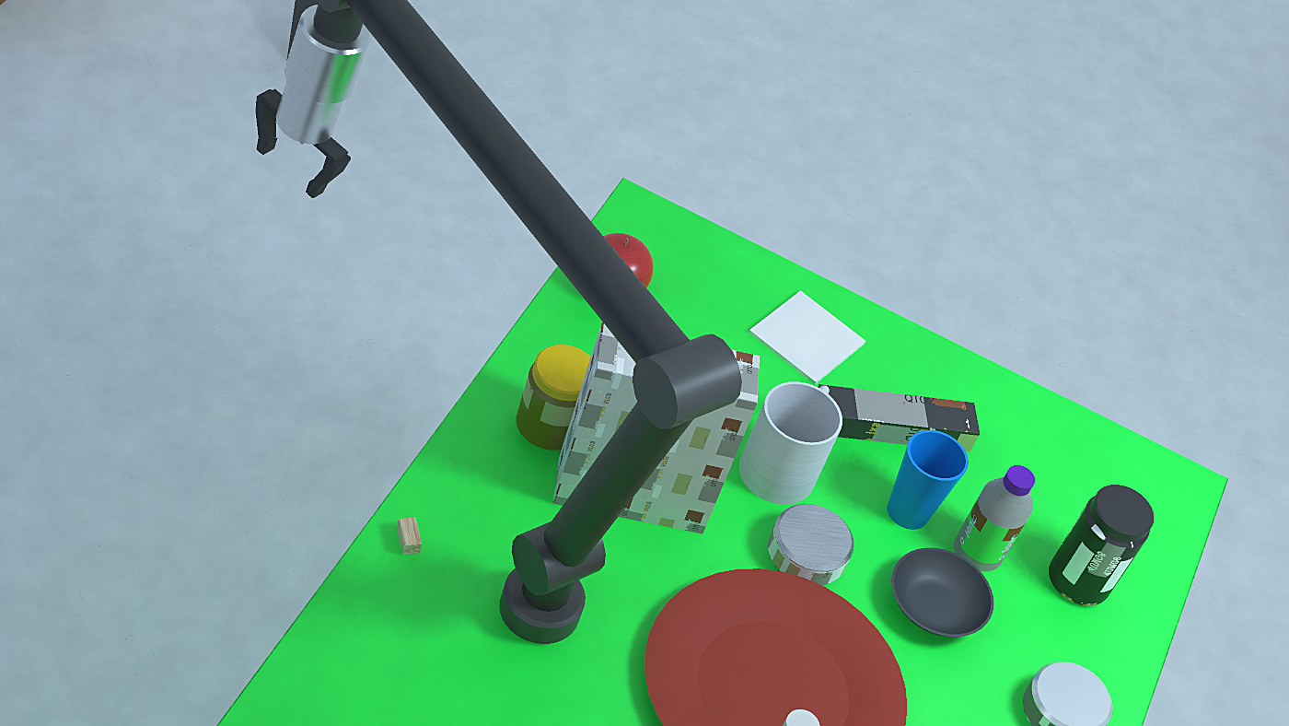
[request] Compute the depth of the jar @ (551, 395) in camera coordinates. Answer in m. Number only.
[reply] 2.19
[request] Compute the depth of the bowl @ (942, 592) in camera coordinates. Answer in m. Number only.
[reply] 2.24
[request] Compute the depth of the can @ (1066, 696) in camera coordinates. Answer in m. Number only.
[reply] 2.15
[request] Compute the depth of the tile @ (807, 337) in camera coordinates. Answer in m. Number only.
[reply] 2.44
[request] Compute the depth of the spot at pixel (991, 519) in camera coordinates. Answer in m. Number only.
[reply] 2.22
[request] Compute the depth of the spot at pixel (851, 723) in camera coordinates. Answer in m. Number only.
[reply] 2.11
